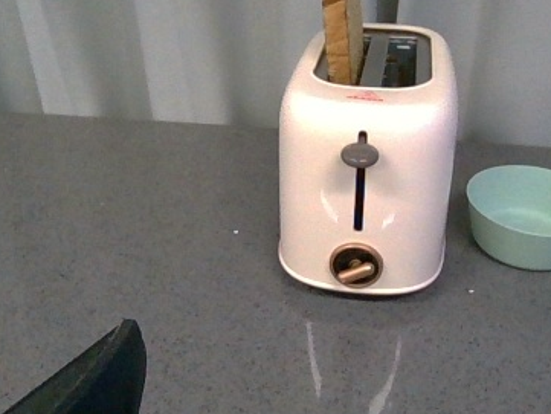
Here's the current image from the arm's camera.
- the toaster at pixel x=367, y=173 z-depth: 0.40 m
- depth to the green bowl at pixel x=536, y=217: 0.57 m
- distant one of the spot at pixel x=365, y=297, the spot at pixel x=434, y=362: the spot at pixel x=365, y=297
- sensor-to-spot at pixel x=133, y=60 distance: 0.77 m
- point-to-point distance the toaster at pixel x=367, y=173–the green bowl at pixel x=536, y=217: 0.25 m
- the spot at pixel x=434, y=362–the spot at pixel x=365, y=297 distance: 0.08 m
